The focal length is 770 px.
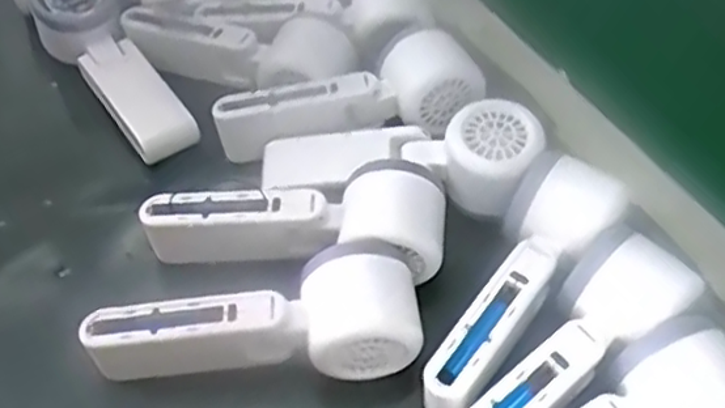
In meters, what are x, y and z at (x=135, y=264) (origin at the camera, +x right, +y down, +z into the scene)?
(-0.132, 0.035, 0.447)

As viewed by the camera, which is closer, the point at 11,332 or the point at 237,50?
the point at 11,332

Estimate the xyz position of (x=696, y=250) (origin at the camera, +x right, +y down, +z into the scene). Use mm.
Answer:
(191, 27, 439)

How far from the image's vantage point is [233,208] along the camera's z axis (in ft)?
1.402

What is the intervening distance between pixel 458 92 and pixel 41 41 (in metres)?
0.280

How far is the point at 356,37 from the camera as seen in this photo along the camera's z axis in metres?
0.523

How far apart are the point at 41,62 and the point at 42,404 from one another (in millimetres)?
243

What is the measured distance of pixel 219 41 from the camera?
497 mm

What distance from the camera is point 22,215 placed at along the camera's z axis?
1.531 ft

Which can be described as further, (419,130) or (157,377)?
(419,130)

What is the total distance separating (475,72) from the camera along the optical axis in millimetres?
480

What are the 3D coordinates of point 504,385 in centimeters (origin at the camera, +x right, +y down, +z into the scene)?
(6.7, 8.6, 36.3)

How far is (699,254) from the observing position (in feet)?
1.438

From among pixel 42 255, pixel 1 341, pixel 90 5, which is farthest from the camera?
pixel 90 5

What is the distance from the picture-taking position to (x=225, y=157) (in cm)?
49.4

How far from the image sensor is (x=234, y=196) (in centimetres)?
42.7

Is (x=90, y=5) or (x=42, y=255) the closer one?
(x=42, y=255)

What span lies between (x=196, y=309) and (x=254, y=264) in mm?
62

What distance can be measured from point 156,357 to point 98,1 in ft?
0.849

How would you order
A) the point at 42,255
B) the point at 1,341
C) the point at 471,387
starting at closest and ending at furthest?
the point at 471,387
the point at 1,341
the point at 42,255

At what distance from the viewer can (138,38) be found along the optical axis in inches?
20.41

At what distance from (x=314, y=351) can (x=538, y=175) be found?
6.08 inches

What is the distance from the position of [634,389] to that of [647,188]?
0.467 feet
